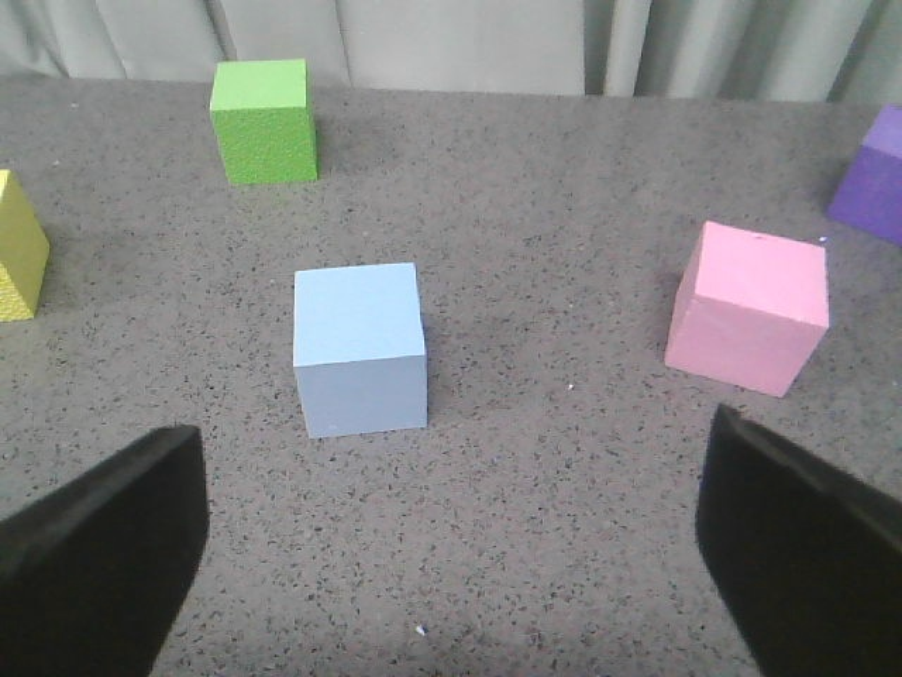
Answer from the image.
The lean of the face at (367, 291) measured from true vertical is 89°.
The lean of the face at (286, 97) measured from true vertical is 88°.
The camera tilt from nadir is 40°.
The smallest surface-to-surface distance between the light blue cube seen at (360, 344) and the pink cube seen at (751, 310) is 13.4 cm.
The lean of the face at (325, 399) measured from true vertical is 0°.
